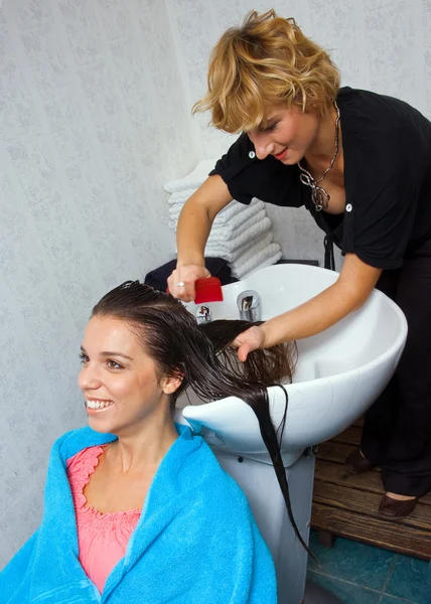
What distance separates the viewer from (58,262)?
1861 mm

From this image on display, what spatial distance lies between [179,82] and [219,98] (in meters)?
1.20

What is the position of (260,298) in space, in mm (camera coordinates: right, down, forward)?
(115, -9, 1589)

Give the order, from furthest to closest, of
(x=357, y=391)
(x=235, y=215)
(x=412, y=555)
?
(x=235, y=215)
(x=412, y=555)
(x=357, y=391)

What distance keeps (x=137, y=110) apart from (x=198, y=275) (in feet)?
3.19

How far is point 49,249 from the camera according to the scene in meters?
1.83

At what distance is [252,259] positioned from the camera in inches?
93.8

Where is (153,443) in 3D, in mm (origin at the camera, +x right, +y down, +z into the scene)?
(-129, 294, 1286)

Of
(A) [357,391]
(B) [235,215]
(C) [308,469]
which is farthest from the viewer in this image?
(B) [235,215]

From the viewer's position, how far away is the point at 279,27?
127 centimetres

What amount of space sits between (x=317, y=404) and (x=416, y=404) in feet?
2.40

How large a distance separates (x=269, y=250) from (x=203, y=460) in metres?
1.37

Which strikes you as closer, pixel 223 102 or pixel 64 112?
pixel 223 102

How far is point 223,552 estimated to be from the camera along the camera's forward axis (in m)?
1.12

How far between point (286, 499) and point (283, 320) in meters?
0.37

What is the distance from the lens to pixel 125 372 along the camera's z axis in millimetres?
1216

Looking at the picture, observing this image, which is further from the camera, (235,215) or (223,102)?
(235,215)

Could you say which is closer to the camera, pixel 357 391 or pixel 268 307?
pixel 357 391

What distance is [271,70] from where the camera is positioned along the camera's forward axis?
1.21 m

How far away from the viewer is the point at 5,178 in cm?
168

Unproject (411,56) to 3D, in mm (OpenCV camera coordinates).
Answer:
(636, -797, 2014)

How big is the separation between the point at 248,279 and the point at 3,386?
0.74 m

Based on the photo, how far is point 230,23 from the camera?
225 cm
